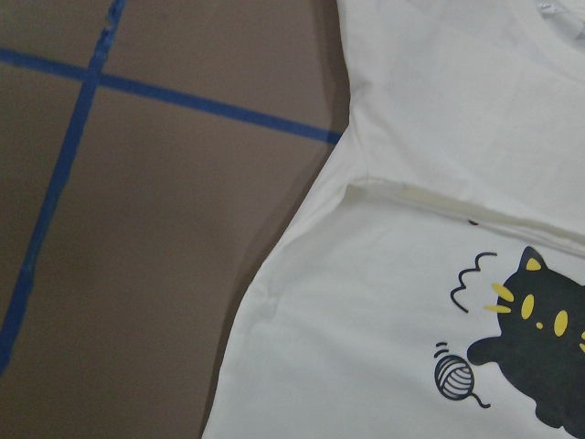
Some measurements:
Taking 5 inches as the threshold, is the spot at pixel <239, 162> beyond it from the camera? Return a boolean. true
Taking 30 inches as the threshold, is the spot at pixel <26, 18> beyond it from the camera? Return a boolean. false
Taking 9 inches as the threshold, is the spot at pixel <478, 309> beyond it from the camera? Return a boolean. true
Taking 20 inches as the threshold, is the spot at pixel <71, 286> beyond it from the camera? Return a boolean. false
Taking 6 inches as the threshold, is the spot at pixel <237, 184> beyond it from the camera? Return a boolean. true
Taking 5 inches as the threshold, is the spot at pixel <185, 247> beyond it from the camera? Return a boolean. true
